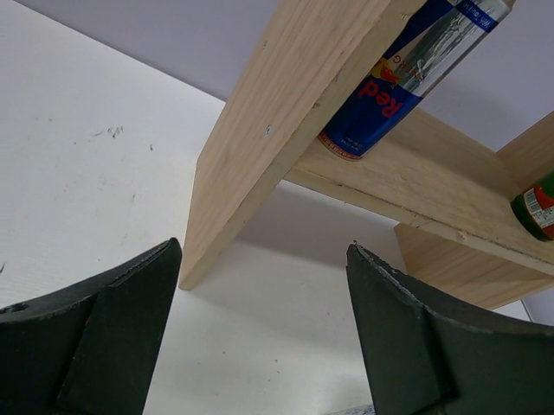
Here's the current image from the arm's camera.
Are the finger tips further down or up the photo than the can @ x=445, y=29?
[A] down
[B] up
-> A
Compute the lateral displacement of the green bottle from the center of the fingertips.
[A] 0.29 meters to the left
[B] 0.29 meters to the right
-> B
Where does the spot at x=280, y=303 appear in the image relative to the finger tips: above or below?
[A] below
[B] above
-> A
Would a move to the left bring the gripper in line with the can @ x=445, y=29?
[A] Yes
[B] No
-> B
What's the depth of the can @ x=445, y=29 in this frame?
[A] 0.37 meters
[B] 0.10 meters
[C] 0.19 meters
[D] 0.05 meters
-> C
